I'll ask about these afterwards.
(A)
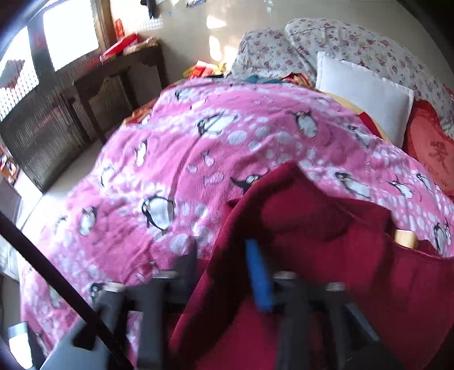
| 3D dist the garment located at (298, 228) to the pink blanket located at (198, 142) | 0.14 meters. |
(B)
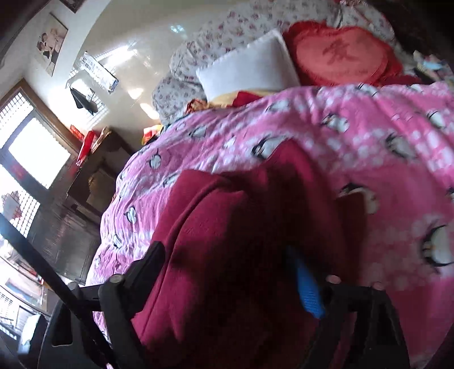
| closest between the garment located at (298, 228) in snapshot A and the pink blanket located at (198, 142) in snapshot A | The garment. |
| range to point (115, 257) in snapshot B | 0.34 meters. |
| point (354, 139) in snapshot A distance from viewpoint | 0.21 meters. |
